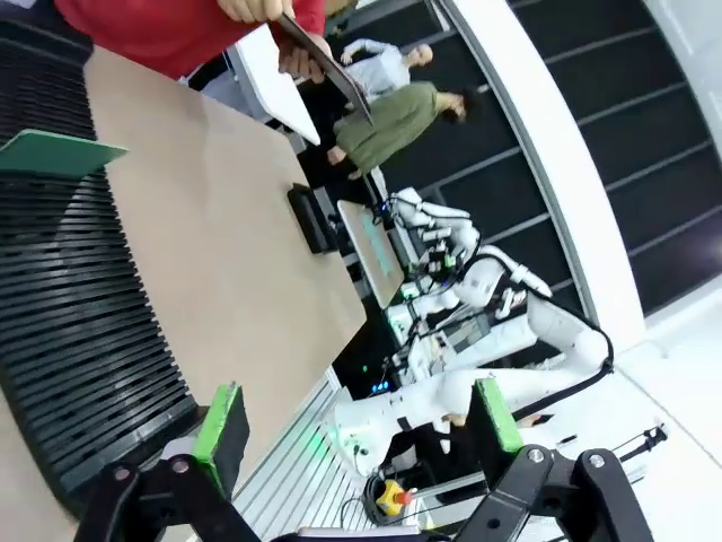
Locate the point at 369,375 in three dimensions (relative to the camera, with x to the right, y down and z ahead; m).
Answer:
(0.053, 0.590, 2.412)

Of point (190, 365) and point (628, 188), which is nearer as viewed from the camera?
point (190, 365)

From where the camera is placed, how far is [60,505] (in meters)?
0.194

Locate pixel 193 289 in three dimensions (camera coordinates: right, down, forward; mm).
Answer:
(-203, 15, 469)

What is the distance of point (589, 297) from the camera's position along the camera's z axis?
4429 millimetres

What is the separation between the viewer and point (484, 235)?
15.617 ft

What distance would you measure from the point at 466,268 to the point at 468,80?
4.167 meters

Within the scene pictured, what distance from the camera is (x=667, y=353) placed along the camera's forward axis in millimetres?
3614

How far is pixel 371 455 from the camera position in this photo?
1002mm

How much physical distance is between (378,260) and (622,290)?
3623 mm

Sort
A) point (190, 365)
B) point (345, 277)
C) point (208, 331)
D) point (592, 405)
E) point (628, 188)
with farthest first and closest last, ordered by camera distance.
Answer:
1. point (628, 188)
2. point (592, 405)
3. point (345, 277)
4. point (208, 331)
5. point (190, 365)

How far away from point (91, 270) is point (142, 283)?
61mm

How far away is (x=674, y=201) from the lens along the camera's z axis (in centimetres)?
409.6

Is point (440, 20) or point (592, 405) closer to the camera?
point (592, 405)

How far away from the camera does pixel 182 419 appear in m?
0.321

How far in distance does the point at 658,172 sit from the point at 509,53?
7.846 ft

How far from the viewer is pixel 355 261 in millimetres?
2186

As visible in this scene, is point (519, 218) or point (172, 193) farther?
point (519, 218)

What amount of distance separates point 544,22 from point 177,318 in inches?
212.09

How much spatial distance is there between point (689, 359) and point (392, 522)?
13.211 feet

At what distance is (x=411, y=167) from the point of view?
15.722ft

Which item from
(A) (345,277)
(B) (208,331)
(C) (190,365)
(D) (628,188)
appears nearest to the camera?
(C) (190,365)

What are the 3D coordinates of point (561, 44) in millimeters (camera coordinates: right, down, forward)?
(2452, -2838, 4015)
